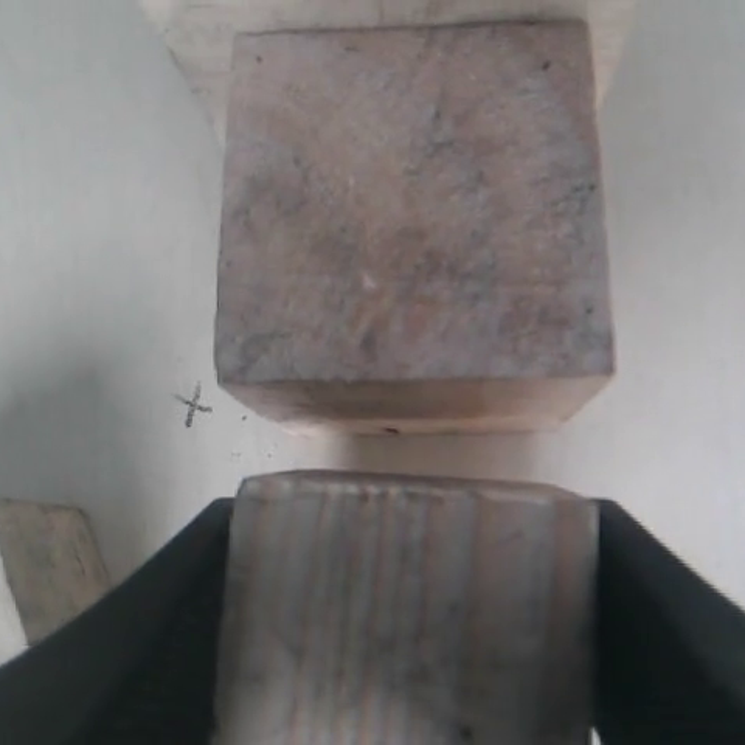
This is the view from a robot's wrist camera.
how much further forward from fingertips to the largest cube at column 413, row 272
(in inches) Approximately 0.5in.
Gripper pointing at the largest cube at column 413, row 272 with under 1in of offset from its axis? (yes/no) no
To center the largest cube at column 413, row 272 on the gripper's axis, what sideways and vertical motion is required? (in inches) 0.1in to the right and 1.6in up.
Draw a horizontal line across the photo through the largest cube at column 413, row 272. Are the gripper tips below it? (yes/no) Yes.
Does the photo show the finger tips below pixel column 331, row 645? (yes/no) No.
